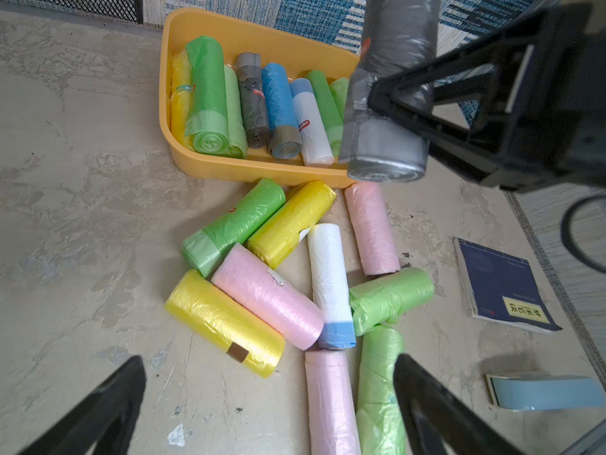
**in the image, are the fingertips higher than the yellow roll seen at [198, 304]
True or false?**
False.

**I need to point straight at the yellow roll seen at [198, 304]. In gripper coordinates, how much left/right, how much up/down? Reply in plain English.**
Shift 72 millimeters left and 96 millimeters down.

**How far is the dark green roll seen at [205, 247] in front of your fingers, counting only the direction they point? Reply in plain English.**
178 millimeters more.

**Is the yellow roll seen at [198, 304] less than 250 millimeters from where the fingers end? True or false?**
True.

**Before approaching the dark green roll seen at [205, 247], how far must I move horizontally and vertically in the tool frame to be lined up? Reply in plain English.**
Shift 72 millimeters left and 65 millimeters down.

